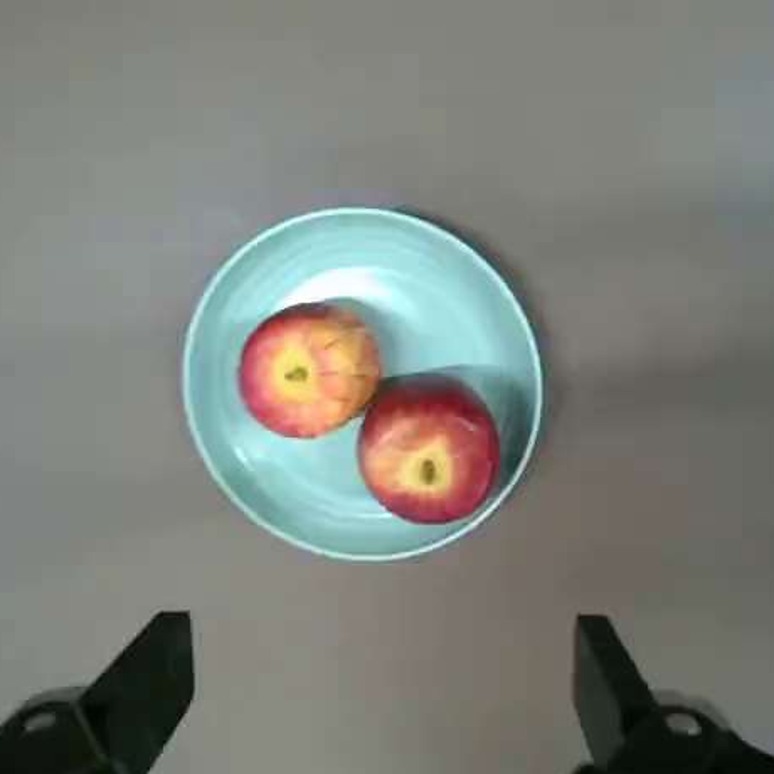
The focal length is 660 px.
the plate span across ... 7.8 in.
